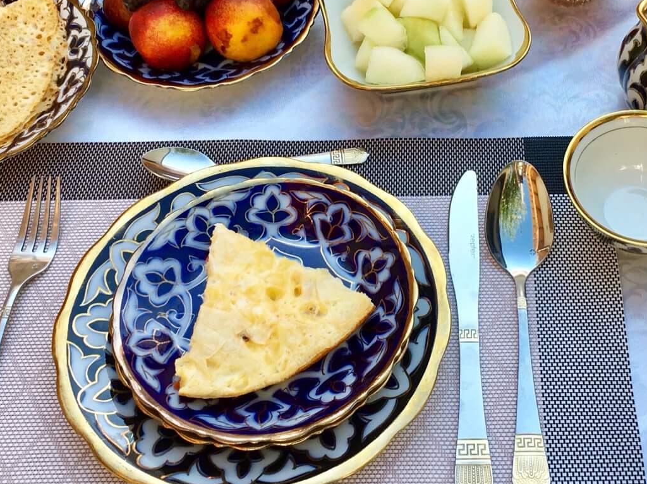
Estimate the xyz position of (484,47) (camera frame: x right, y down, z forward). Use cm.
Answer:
(16, -19, 83)

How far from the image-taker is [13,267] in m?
0.82

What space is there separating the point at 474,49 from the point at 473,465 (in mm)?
394

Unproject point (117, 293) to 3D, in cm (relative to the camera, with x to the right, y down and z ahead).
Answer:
(-16, 4, 73)

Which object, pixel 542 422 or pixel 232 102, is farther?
pixel 232 102

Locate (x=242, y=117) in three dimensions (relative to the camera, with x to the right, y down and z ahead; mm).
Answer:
(-81, -128, 904)

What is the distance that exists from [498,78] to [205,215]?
1.12 feet

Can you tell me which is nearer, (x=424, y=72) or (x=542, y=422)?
(x=542, y=422)

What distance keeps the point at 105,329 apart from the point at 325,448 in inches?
8.1

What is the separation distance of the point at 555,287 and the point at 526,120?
0.19 metres

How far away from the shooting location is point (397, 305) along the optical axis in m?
0.71

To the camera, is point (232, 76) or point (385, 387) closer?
point (385, 387)

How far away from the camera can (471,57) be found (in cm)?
84

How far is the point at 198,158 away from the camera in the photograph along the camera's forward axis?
0.85 m

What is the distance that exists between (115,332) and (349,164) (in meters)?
0.26

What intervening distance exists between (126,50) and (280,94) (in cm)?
16

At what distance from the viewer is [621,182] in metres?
0.79

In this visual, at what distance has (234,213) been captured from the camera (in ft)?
2.57

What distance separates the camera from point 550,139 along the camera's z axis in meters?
0.85

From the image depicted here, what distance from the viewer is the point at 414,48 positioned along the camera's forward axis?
85cm

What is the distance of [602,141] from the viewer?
792 mm
